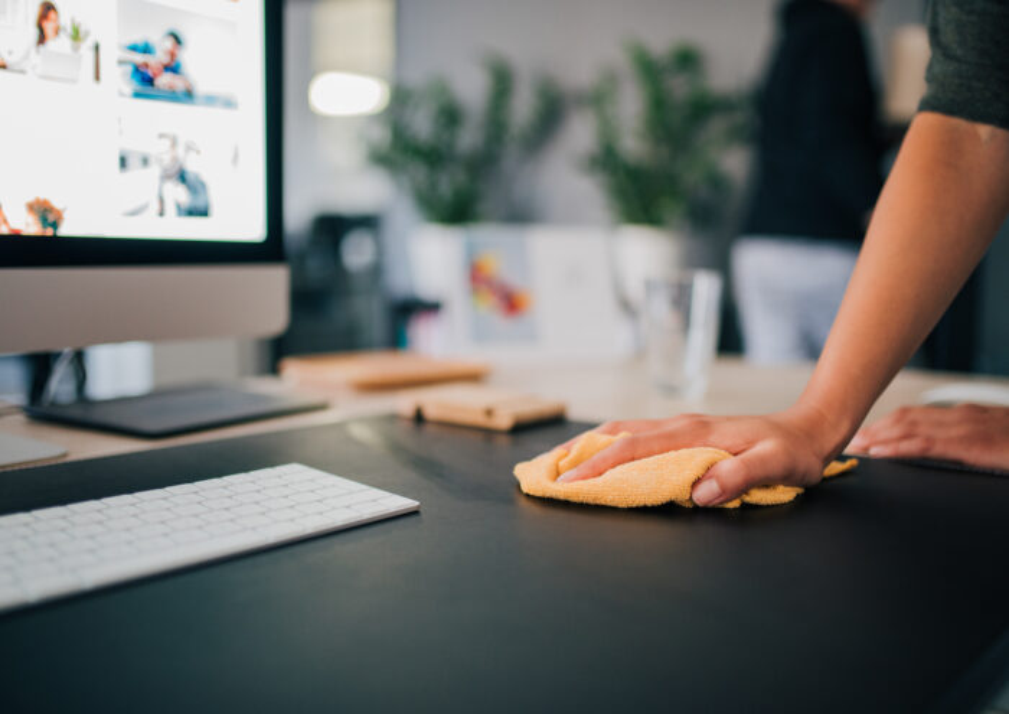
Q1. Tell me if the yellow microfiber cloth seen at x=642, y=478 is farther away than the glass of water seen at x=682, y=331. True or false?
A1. False

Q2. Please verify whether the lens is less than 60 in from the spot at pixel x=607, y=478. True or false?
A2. True

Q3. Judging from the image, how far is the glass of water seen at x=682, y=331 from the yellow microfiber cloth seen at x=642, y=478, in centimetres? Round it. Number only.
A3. 39

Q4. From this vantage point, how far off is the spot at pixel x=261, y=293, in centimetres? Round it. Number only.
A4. 87

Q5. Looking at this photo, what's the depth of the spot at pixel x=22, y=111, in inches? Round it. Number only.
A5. 28

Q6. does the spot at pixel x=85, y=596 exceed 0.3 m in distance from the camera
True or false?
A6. True

